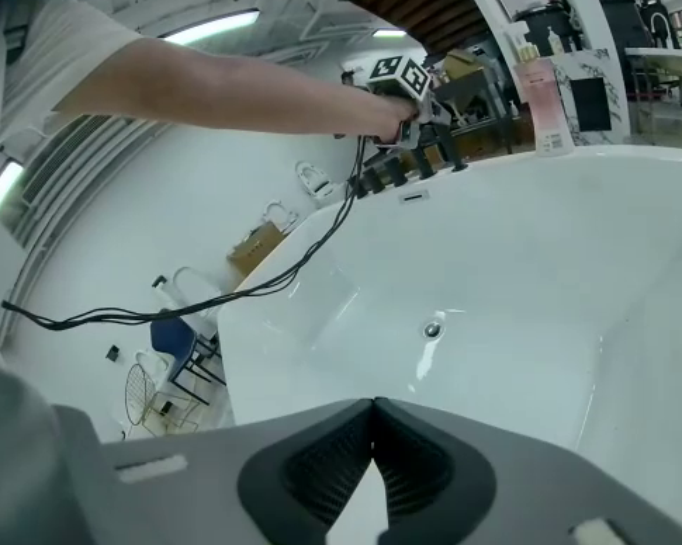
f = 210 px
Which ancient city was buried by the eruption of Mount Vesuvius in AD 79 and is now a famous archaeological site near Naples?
The city was Pompeii.

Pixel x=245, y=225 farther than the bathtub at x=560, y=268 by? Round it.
Roughly 256cm

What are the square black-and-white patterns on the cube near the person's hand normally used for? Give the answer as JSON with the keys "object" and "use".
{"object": "black-and-white square marker", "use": "helping a camera track position and orientation"}

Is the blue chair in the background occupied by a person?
No, nobody is sitting on the blue chair.

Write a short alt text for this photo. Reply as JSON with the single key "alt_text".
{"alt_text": "A wide-angle view from a gripper over a white bathtub, with a person's outstretched arm holding a device with black-and-white markers and trailing dark cables."}

